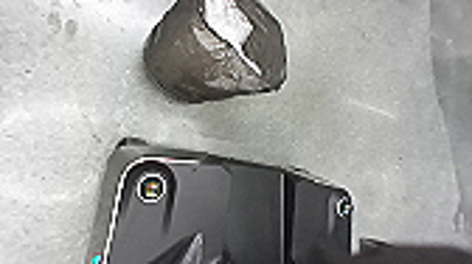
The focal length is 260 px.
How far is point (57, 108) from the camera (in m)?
0.666
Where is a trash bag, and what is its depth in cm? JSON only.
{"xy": [186, 66], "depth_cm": 59.1}
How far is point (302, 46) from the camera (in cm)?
105.8
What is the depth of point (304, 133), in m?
1.080
